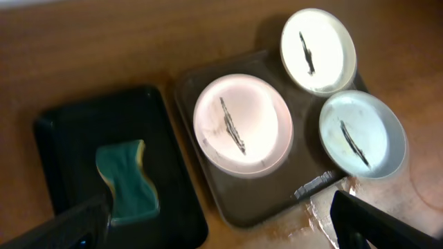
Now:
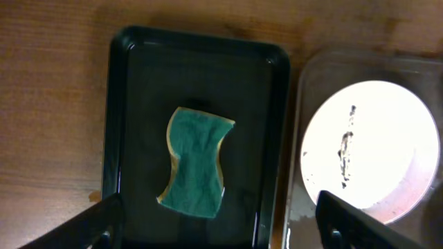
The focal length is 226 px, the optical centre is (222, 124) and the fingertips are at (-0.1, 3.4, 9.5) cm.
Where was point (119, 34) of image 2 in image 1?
[37, 117]
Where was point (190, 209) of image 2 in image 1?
[134, 212]
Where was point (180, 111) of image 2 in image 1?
[99, 149]
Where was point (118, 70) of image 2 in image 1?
[45, 143]
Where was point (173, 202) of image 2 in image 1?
[119, 214]
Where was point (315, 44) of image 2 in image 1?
[178, 74]
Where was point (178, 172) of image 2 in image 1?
[116, 191]
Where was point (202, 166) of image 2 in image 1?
[130, 179]
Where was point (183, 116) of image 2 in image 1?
[103, 152]
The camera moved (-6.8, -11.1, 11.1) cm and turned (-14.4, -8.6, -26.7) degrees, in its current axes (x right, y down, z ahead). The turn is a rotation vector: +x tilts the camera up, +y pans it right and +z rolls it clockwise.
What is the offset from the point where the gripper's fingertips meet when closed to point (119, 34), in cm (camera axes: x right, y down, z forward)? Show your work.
Match in image 1: (37, 117)
Lens distortion: small
Corrected for the turn = (37, 117) rotated by (14.4, 8.6, 26.7) degrees = (109, -11)
Disparity in y = -11 − 34 = -45 px
Pixels from centre = -11 − 124 = -135 px
Depth = (focal length × move down − pixels from centre × move ahead) ÷ disparity = (226 × (-11.1) − (-135) × 11.1) ÷ (-45) = (-2508.6 − (-1498.5)) ÷ (-45) = -1010.1 ÷ (-45) = 22.4 cm
Right of the camera ≈ -10.4 cm
Down from the camera ≈ -9.1 cm
From the fingertips = (right, down, depth) − fingertips = (-10.4, -9.1, 22.4) − (-0.1, 3.4, 9.5) = (-10.3, -12.5, 12.9) cm
If I closed now, would that point be between the fingertips? no
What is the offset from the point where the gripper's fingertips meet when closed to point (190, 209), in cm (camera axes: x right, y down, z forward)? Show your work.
Match in image 1: (134, 212)
Lens distortion: small
Corrected for the turn = (134, 212) rotated by (14.4, 8.6, 26.7) degrees = (158, 114)
Disparity in y = 114 − 209 = -95 px
Pixels from centre = 114 − 124 = -10 px
Depth = (focal length × move down − pixels from centre × move ahead) ÷ disparity = (226 × (-11.1) − (-10) × 11.1) ÷ (-95) = (-2508.6 − (-111)) ÷ (-95) = -2397.6 ÷ (-95) = 25.2 cm
Right of the camera = (x − centre x) × depth ÷ focal length = (190 − 222) × 25.2 ÷ 226 = -3.6 cm
Down from the camera = (y − centre y) × depth ÷ focal length = (209 − 124) × 25.2 ÷ 226 = 9.5 cm
From the fingertips = (right, down, depth) − fingertips = (-3.6, 9.5, 25.2) − (-0.1, 3.4, 9.5) = (-3.5, 6.1, 15.7) cm
If I closed now, would that point be between the fingertips? no
